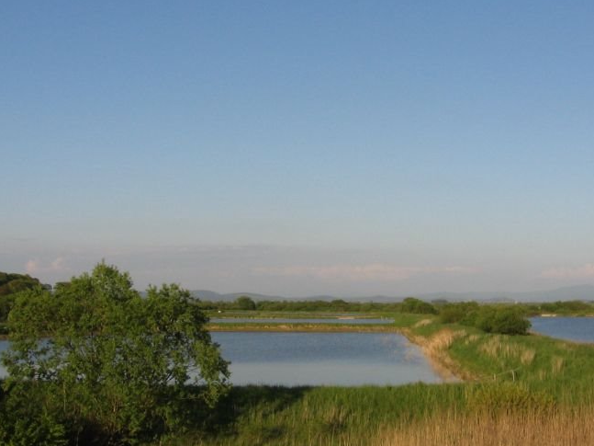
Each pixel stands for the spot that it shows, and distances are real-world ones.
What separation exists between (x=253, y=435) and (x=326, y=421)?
1.65m

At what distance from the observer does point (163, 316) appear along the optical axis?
43.8 ft

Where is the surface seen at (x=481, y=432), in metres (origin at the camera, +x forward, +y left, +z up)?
(9.02, -2.35, -2.68)

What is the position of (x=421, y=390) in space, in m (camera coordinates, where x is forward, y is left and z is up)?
(16.90, -2.96, -3.97)

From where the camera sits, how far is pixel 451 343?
1390 inches

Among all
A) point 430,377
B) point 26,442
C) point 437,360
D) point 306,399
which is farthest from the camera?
point 437,360

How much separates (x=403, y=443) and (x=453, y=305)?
49628 millimetres

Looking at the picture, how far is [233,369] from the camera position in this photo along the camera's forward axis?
28399 mm

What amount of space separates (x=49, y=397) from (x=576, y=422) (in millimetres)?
8668

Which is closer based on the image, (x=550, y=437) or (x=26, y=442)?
(x=550, y=437)

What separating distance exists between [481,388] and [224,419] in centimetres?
548

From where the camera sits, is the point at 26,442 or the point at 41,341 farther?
the point at 41,341

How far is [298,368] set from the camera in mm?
28598

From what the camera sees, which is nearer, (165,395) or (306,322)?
(165,395)

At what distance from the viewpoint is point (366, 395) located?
16.8 m

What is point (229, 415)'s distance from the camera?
15518 mm

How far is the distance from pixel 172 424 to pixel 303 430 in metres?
3.08

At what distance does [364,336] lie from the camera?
48.2m

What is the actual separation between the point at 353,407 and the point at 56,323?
667cm

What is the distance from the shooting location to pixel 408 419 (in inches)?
601

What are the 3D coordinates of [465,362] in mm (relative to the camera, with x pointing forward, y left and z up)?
(29095, -6920, -5734)

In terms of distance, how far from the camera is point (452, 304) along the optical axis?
2329 inches

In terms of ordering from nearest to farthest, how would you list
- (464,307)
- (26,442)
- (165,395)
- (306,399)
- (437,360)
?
1. (26,442)
2. (165,395)
3. (306,399)
4. (437,360)
5. (464,307)
